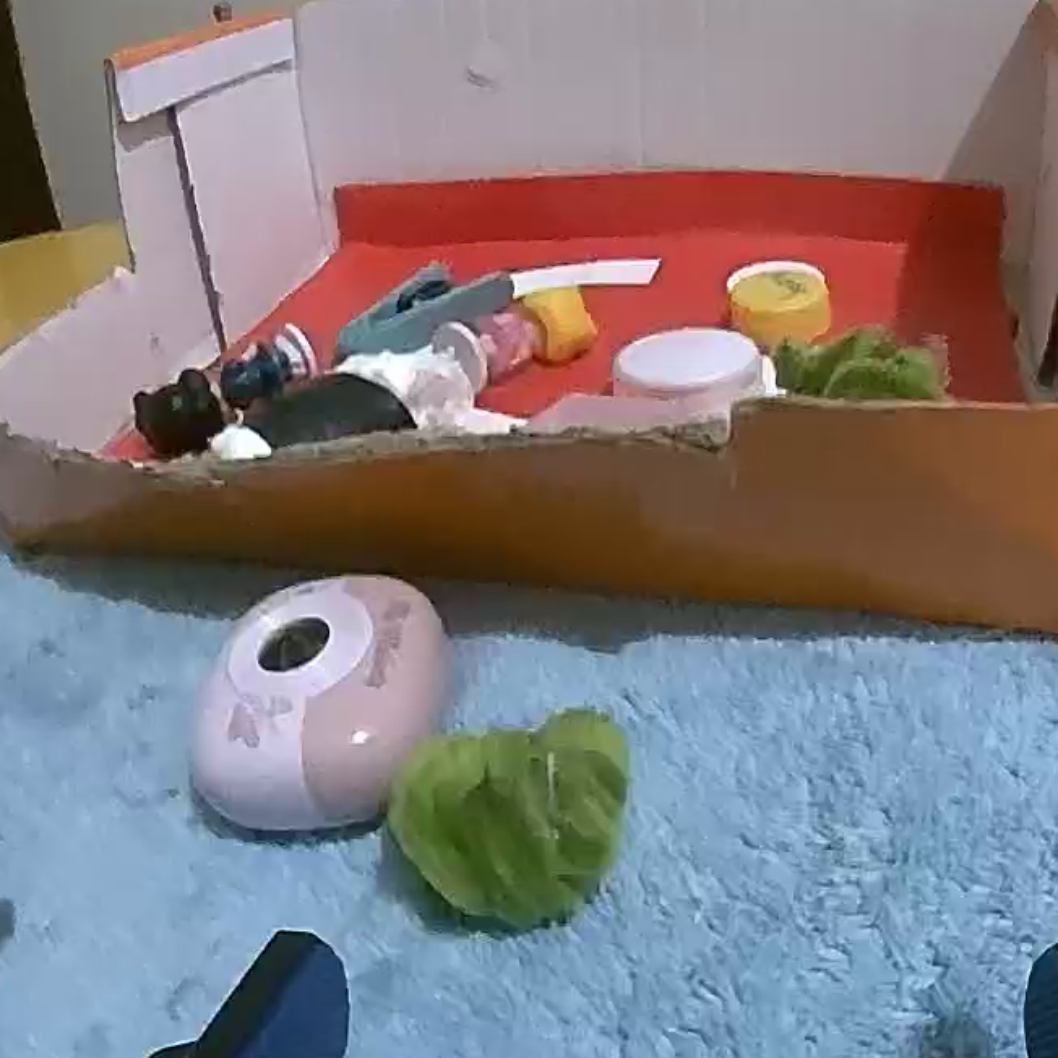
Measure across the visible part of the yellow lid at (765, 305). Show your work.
Physical span ≈ 3.1 cm
Edge pixels: (727, 305), (831, 305)
Apparent span = 831 − 727 = 104 px
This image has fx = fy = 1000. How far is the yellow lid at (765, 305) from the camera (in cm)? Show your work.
Depth = focal length × physical span ÷ apparent span = 1000 × 3.1 ÷ 104 = 29.8 cm
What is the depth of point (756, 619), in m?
0.196
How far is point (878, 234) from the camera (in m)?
0.327
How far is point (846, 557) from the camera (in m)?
0.179
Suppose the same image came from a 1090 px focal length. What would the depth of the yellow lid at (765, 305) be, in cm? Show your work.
Depth = focal length × physical span ÷ apparent span = 1090 × 3.1 ÷ 104 = 32.5 cm
